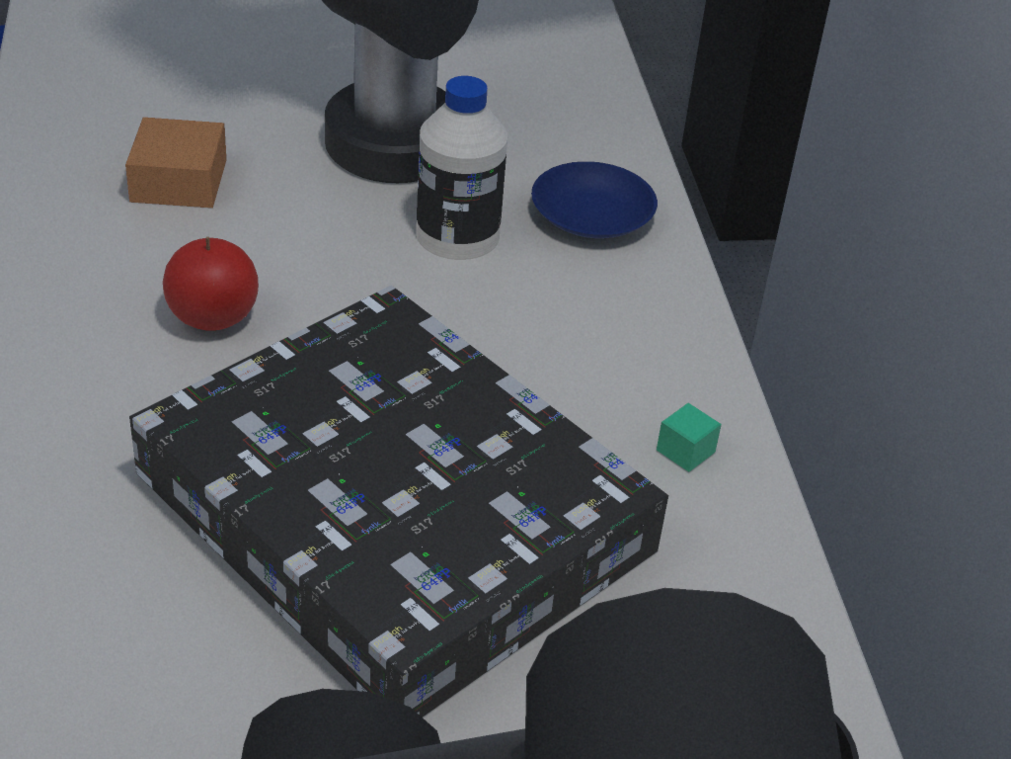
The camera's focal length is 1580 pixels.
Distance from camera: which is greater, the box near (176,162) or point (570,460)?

box near (176,162)

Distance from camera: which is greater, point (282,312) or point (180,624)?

point (282,312)

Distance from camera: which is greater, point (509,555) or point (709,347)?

point (709,347)

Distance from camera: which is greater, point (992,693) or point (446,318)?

point (992,693)

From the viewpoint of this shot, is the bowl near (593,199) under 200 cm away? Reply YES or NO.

YES

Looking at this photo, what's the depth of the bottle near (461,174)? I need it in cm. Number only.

114.9

